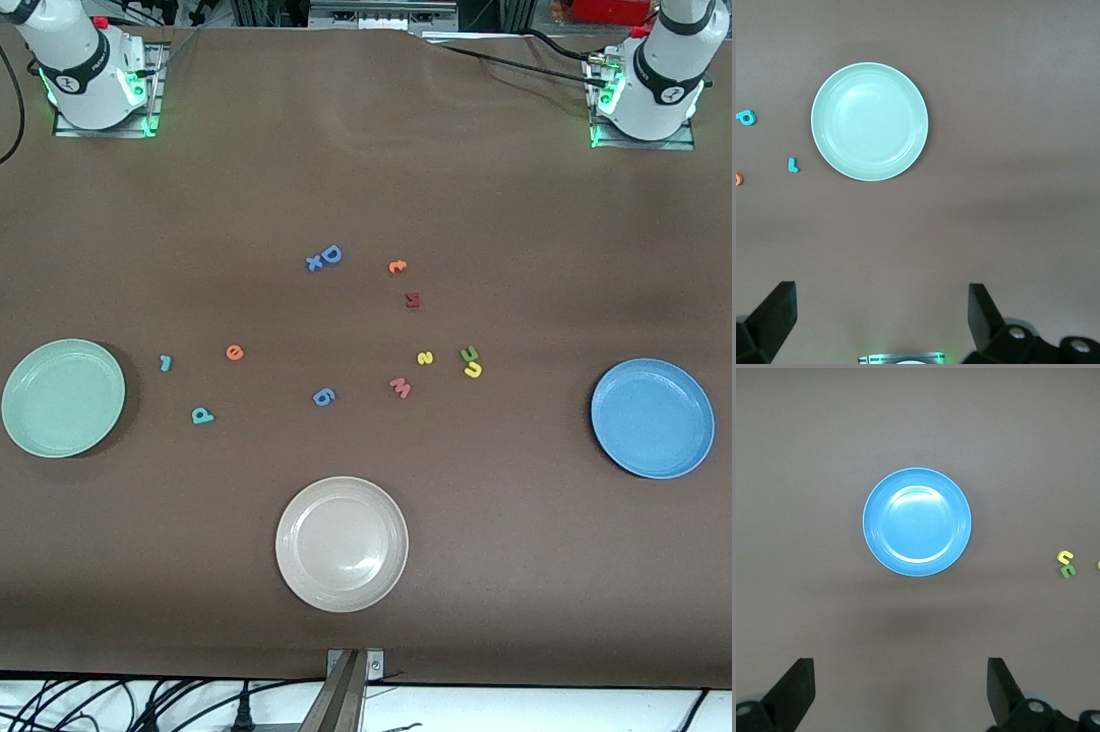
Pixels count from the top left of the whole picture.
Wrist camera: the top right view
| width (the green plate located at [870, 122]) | 201mm |
